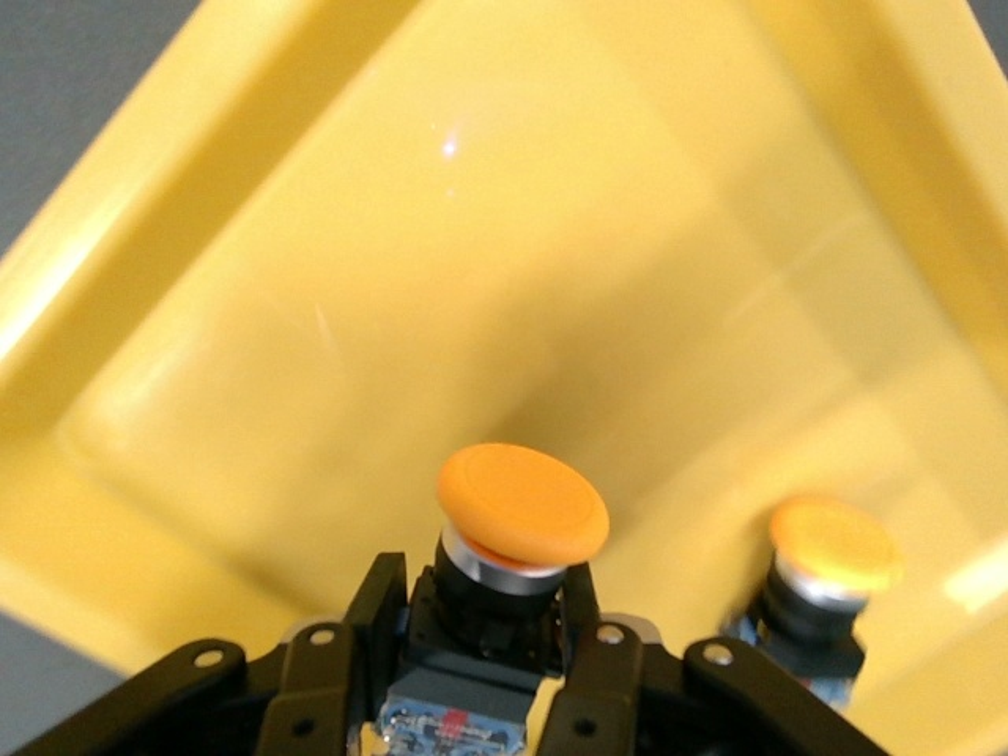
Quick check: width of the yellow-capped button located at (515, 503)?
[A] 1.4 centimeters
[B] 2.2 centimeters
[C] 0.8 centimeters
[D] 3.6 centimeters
D
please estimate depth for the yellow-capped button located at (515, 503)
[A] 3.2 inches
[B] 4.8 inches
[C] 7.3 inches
B
